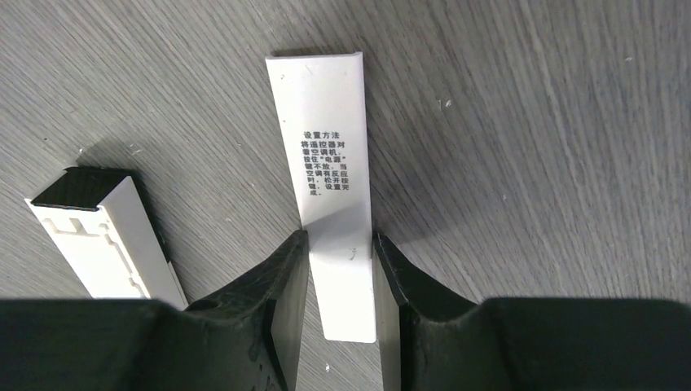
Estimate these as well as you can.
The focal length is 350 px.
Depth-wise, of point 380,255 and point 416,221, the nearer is point 380,255.
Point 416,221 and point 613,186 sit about 7 centimeters from each other.
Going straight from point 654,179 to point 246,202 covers 15 centimeters.
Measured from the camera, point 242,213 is 15 centimeters away.
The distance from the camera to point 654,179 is 12 centimeters.
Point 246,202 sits 14 centimeters from the camera.
